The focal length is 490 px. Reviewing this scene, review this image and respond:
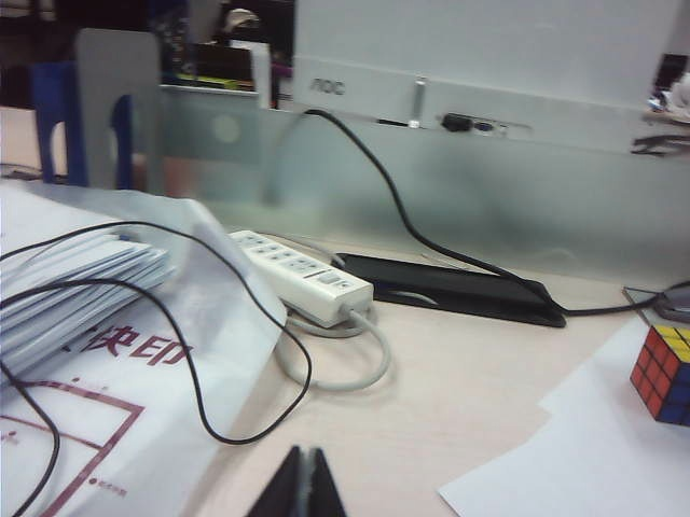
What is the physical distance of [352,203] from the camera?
64.4 centimetres

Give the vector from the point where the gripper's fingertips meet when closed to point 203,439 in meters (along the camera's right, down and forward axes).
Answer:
(-0.082, 0.071, 0.202)

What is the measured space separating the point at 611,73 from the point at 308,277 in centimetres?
51.9

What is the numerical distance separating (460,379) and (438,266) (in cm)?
22.3

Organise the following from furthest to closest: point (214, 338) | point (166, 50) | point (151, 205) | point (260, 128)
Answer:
1. point (166, 50)
2. point (260, 128)
3. point (151, 205)
4. point (214, 338)

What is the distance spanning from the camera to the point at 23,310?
12.03 inches

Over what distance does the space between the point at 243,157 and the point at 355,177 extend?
146 mm

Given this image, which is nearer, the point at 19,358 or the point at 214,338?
the point at 19,358

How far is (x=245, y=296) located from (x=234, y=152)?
0.937ft

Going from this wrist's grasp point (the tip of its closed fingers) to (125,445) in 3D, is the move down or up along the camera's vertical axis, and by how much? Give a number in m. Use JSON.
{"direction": "down", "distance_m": 0.067}

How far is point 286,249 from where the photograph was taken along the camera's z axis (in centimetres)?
52.7

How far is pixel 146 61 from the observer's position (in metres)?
0.55

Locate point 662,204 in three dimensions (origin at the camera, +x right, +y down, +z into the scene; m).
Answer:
(0.375, -0.068, 0.598)

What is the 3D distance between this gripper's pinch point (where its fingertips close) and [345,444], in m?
0.26

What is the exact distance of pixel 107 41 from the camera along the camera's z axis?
47.9 cm

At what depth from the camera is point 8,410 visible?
11.25 inches

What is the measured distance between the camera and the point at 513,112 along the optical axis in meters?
0.71

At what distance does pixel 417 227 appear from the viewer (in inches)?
25.68

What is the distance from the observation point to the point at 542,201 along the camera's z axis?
619 millimetres

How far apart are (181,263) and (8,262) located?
138 millimetres

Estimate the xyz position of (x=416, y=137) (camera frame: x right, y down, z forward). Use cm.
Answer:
(7.6, -15.0, 59.7)

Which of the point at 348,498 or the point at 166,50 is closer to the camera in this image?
the point at 348,498

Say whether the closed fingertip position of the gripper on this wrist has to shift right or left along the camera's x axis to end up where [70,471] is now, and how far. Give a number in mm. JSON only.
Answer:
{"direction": "left", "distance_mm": 140}

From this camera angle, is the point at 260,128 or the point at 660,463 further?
the point at 260,128

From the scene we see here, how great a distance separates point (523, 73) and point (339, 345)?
19.59 inches

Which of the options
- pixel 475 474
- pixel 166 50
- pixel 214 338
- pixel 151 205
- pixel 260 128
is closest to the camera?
pixel 475 474

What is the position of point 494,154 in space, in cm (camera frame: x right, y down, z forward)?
(17.2, -12.9, 60.0)
